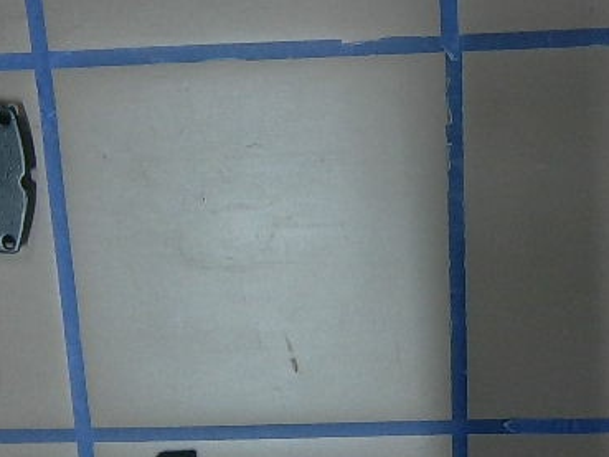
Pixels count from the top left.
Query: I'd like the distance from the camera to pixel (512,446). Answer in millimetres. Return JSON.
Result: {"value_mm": 486}
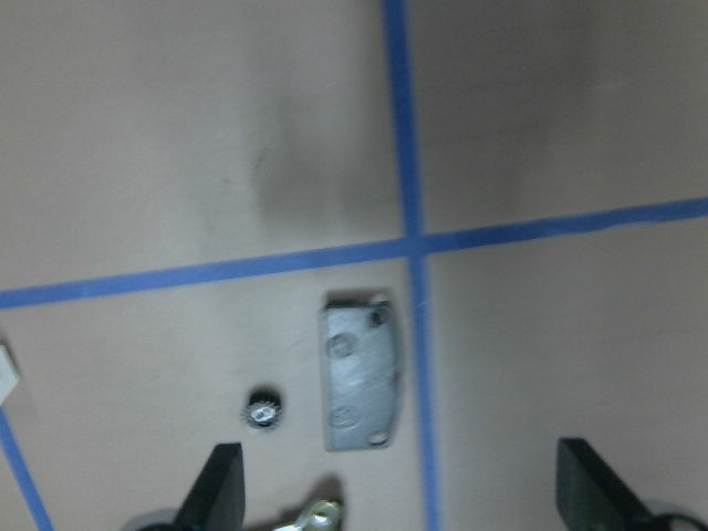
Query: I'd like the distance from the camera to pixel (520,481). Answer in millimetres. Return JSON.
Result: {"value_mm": 313}
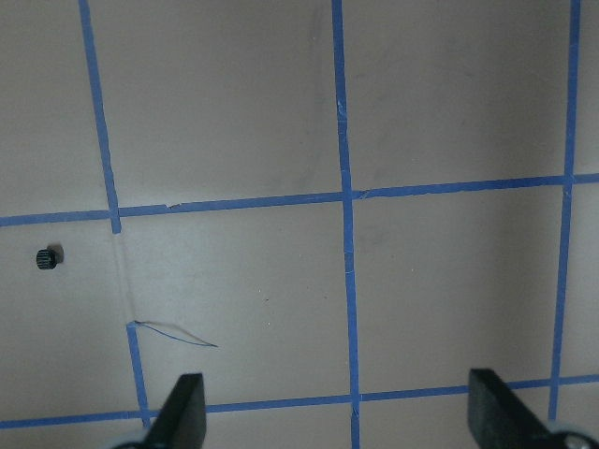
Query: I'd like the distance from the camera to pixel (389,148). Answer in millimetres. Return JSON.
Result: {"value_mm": 454}
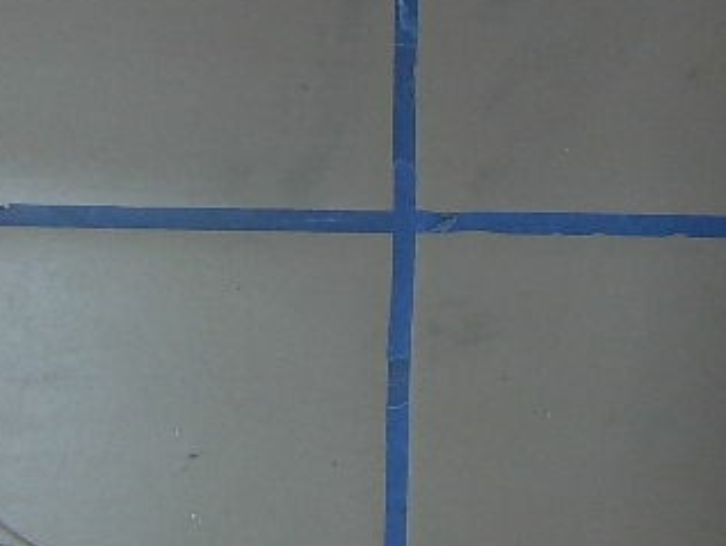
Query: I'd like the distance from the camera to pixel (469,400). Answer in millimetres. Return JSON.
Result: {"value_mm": 485}
